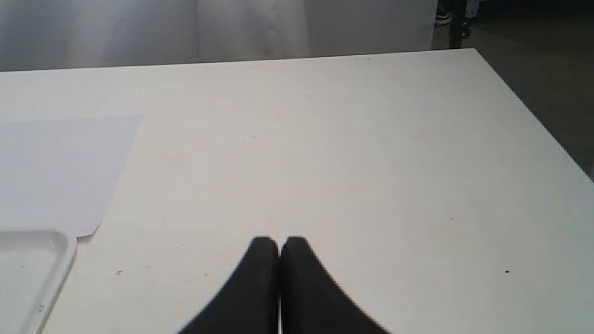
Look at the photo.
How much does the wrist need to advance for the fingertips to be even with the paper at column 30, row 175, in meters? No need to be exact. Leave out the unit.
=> 0.34
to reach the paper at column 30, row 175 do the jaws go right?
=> No.
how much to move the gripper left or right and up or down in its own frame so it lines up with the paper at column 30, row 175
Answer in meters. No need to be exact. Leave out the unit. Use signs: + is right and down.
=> -0.23, 0.10
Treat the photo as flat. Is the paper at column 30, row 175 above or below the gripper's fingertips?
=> Above.
